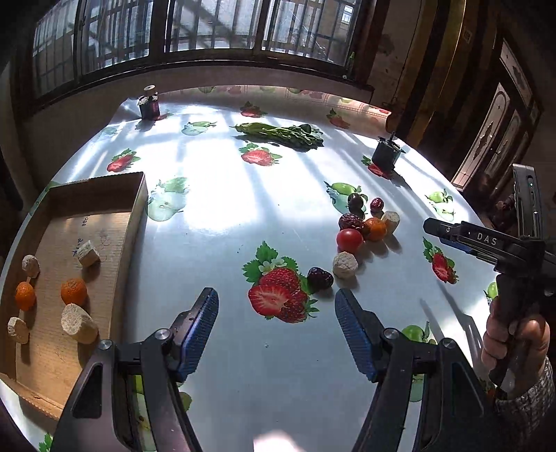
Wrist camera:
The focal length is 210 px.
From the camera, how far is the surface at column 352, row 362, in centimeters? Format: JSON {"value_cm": 16.5}
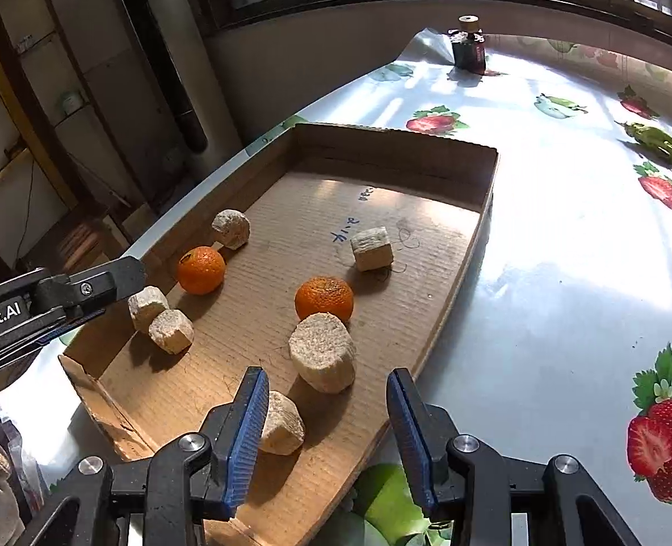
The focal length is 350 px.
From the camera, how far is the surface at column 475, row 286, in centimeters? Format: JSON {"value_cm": 20.5}
